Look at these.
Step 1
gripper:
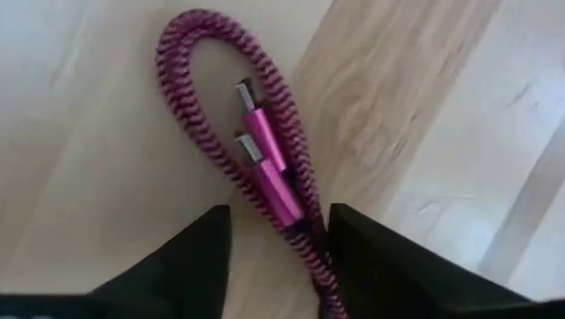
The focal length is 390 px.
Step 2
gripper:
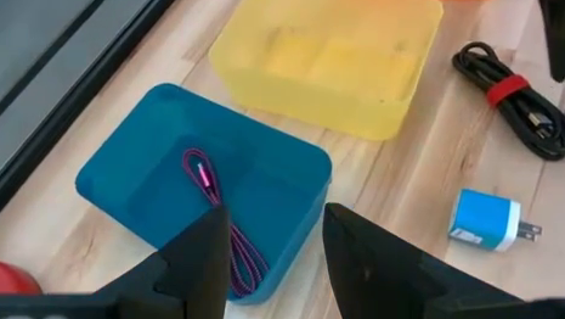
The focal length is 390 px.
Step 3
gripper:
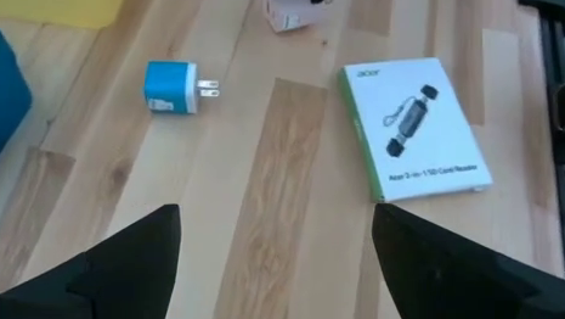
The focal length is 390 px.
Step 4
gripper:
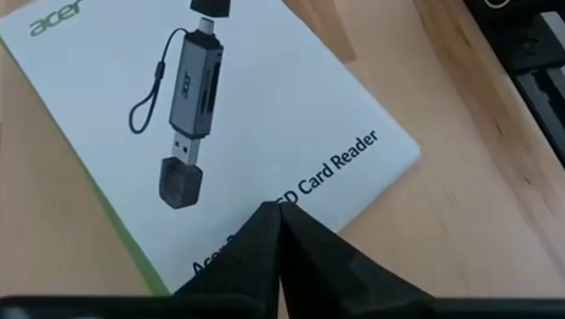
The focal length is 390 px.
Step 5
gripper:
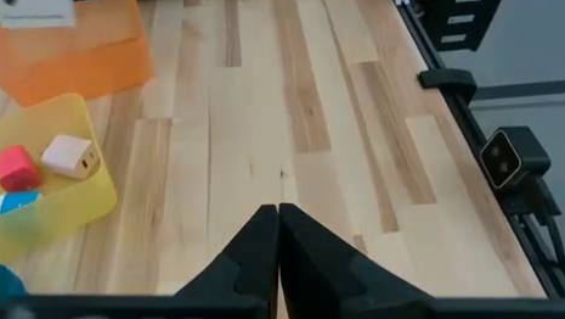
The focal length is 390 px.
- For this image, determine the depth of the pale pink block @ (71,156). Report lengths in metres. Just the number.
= 0.395
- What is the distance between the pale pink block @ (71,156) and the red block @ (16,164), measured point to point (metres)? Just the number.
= 0.054
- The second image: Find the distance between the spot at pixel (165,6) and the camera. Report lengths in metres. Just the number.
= 0.509
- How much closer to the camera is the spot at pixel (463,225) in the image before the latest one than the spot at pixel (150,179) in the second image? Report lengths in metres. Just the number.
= 0.258
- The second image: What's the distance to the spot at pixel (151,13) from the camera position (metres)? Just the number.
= 0.492
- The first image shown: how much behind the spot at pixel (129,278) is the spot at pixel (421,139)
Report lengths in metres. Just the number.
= 0.059
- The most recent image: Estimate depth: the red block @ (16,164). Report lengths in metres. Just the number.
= 0.379
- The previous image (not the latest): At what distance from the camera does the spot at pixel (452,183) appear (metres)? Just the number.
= 0.127
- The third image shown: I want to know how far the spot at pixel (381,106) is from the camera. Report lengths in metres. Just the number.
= 0.324
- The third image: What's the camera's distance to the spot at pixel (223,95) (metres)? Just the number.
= 0.328
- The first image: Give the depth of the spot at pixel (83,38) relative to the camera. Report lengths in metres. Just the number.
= 0.088
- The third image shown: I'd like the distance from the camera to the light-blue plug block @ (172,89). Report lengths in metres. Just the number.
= 0.287
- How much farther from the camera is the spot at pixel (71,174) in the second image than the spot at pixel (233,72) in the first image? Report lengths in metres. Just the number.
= 0.299
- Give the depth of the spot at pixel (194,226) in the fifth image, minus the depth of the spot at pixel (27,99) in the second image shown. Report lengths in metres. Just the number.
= -1.299
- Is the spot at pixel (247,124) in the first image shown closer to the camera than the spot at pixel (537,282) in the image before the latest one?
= yes
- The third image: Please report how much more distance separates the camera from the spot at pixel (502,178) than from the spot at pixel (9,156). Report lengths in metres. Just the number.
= 0.050
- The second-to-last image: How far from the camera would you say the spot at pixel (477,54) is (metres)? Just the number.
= 0.146
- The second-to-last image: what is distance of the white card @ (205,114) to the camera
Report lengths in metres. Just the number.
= 0.107
